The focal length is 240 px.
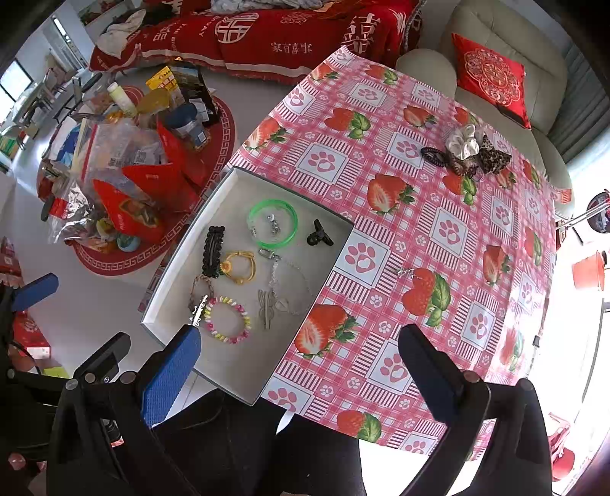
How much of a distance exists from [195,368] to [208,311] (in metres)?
0.088

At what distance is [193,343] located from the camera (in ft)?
0.335

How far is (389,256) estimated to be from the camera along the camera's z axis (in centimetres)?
34.4

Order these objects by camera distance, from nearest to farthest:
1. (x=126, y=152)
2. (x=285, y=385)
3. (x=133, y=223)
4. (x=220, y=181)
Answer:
(x=285, y=385), (x=220, y=181), (x=133, y=223), (x=126, y=152)

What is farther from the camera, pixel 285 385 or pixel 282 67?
pixel 282 67

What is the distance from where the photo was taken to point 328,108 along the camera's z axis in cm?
41.4

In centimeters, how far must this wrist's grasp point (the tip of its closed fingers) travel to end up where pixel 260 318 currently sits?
20.9

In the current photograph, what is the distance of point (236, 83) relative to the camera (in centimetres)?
111.8

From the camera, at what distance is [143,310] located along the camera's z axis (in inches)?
12.64

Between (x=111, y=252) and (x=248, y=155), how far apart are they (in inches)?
21.86

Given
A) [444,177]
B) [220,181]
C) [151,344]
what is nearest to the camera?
[220,181]

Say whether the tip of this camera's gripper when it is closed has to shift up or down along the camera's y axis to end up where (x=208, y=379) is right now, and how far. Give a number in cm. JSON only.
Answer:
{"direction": "down", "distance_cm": 12.9}

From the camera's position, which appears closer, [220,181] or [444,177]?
[220,181]

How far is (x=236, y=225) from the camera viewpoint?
13.94 inches

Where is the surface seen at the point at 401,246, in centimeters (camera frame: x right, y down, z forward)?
(16.2, -2.2, 34.7)

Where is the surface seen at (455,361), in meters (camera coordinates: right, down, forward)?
(0.263, 0.169, 0.303)

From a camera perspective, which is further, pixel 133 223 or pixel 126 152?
pixel 126 152

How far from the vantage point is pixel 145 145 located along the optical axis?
0.499 metres

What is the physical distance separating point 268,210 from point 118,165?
544 millimetres

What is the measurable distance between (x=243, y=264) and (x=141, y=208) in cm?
38.1

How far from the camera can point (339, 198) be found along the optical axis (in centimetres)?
36.7

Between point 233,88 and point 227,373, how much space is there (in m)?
1.484

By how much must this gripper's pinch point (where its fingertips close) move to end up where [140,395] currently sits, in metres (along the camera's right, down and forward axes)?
(-0.058, 0.012, -0.070)

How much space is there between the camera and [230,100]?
3.561 feet

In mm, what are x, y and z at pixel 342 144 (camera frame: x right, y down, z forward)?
(79, -214, 391)

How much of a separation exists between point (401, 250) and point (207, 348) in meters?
0.335

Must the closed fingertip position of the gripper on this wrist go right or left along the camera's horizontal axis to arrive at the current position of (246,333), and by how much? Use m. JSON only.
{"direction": "left", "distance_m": 0.076}
